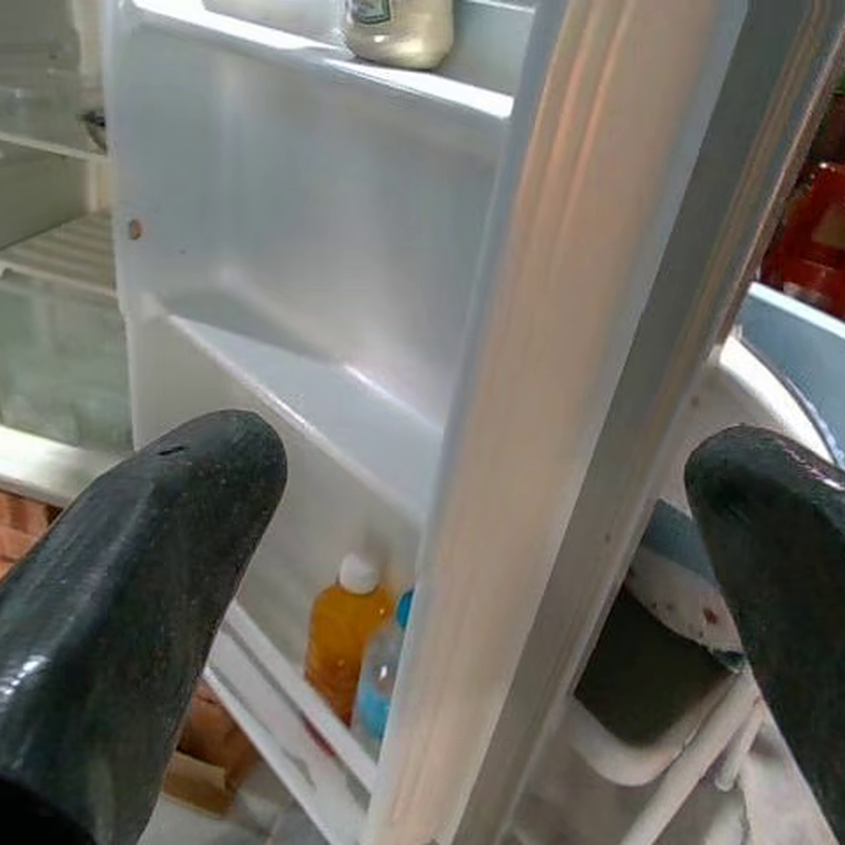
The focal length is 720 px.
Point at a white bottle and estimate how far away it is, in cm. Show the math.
Position in the image: (404, 34)
Opposite edges: (344, 34), (453, 34)
Span in the image = 453 − 344 = 109 px
True span ≈ 4.8 cm
Distance = focal length × true span ÷ span in the image = 720 × 4.8 ÷ 109 = 31.7 cm
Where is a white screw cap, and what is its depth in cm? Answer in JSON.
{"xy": [356, 571], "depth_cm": 50.7}
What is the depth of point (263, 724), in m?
0.589
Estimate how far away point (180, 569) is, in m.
0.073
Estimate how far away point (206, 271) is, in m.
0.549
